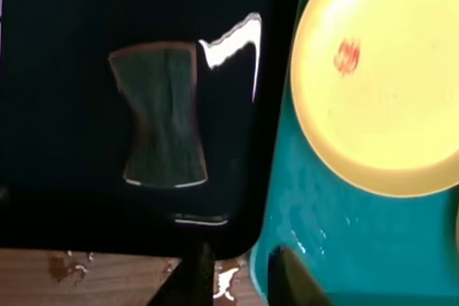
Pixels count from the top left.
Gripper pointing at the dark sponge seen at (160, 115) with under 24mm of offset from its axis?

no

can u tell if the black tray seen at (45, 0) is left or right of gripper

left

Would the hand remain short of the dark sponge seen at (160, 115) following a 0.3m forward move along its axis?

no

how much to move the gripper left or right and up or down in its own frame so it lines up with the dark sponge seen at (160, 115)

5.1cm left, 3.4cm down

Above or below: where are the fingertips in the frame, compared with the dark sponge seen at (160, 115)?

below

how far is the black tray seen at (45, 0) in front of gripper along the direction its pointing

18.5cm

